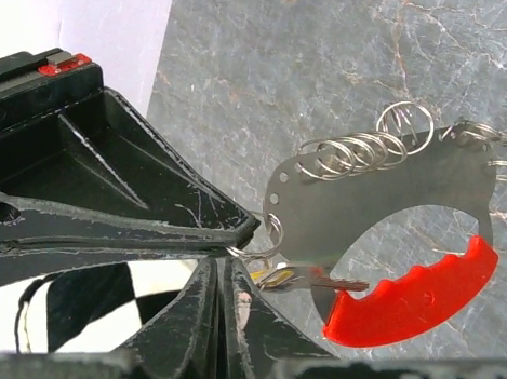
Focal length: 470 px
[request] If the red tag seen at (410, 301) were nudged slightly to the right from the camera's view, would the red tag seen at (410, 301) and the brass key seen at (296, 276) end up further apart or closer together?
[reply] further apart
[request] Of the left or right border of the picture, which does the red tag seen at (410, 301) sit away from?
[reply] left
